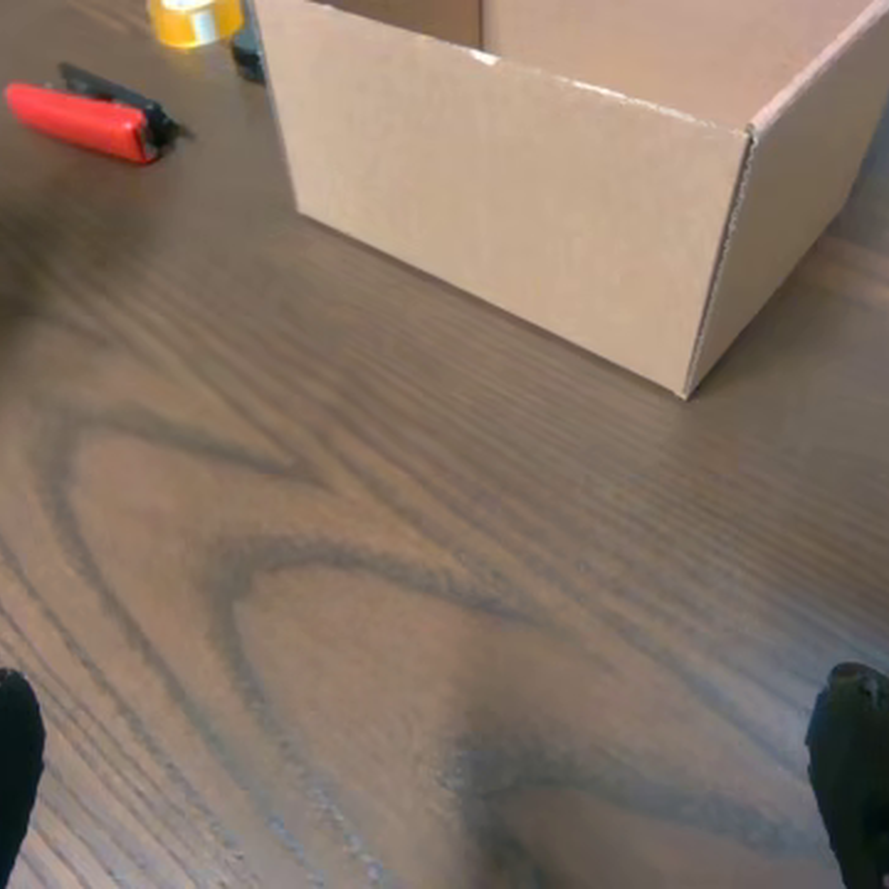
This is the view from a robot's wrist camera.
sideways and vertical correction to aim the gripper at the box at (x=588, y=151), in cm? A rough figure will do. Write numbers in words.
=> Right by five centimetres, then up by five centimetres.
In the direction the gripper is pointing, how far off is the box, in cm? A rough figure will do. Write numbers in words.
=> Seventeen centimetres.
